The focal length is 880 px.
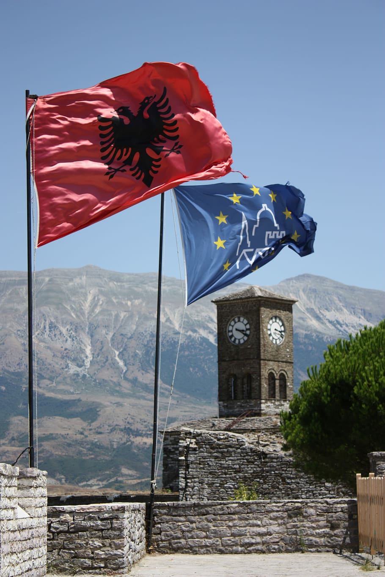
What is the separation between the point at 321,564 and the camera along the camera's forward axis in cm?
1349

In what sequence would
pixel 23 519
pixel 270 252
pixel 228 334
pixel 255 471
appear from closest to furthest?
1. pixel 23 519
2. pixel 270 252
3. pixel 255 471
4. pixel 228 334

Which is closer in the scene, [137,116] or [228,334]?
[137,116]

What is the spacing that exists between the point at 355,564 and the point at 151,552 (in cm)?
373

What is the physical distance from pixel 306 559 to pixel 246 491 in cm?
2573

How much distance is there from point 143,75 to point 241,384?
141 feet

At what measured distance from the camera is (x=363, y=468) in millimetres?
27203

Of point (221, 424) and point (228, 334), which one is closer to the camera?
point (221, 424)

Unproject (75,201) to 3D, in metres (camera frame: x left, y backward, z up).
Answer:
(1.90, -14.27, 1.41)

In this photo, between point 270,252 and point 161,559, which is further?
point 270,252

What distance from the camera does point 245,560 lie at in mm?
14250

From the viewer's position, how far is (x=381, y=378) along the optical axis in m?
25.9

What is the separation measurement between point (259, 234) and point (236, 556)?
630 centimetres

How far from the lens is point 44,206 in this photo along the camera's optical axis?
46.3ft

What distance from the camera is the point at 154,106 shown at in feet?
50.9

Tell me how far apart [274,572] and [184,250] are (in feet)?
22.2

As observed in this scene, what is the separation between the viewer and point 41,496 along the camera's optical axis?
12188mm

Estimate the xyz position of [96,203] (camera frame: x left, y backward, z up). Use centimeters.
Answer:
(158, -1445, 141)

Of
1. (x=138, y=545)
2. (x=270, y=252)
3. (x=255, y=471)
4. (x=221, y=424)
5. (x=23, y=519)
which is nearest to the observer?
(x=23, y=519)

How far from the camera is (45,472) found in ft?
40.8

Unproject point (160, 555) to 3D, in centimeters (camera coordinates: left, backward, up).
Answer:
(56, -1513, -461)

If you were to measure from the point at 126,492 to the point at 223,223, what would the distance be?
34698 millimetres

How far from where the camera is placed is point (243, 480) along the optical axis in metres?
40.1
